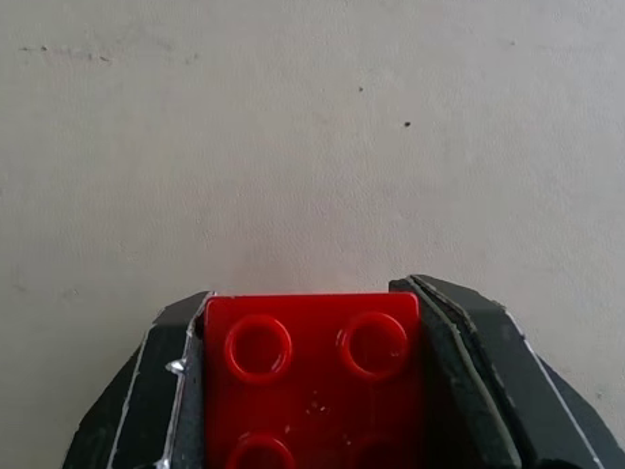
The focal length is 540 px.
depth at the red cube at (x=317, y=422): 74 mm
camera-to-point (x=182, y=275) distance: 107 mm
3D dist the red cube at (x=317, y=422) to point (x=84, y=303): 54 mm
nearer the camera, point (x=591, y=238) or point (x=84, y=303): point (x=84, y=303)
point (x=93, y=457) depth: 59 mm
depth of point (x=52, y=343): 97 mm
